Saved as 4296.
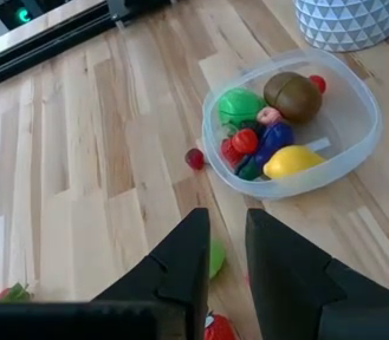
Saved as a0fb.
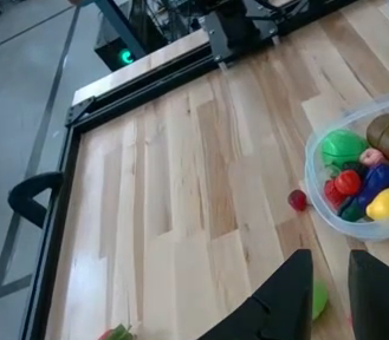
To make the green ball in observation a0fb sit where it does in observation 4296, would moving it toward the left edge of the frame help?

yes

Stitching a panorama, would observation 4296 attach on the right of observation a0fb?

yes

